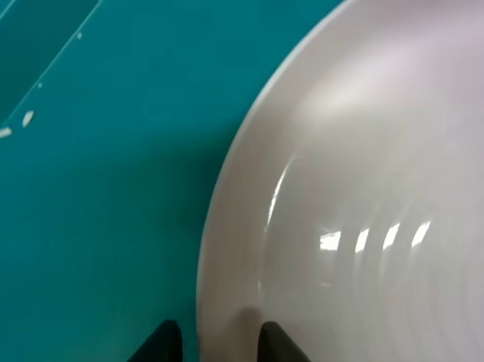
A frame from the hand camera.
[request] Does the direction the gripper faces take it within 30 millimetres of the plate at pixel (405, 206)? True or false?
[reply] false
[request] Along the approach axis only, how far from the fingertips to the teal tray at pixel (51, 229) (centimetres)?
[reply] approx. 3 centimetres
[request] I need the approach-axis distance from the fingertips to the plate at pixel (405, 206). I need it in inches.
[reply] approx. 1 inch
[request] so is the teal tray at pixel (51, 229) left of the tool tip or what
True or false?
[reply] true
